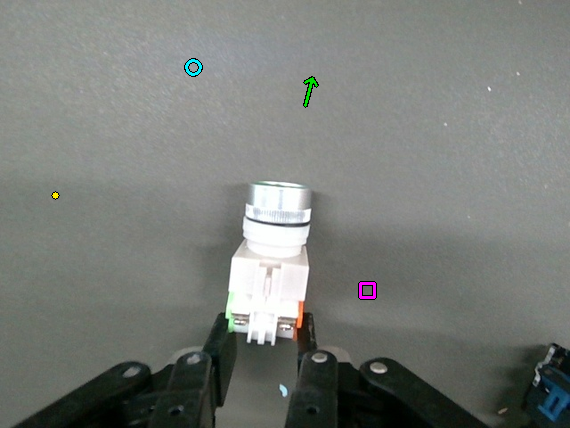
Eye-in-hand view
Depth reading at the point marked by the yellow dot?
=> 162 millimeters
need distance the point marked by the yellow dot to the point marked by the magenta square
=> 157 millimeters
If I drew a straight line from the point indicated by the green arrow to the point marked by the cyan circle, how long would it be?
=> 53 millimeters
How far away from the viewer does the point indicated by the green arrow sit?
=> 155 millimeters
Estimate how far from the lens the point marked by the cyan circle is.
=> 154 millimeters
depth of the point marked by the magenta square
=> 170 millimeters
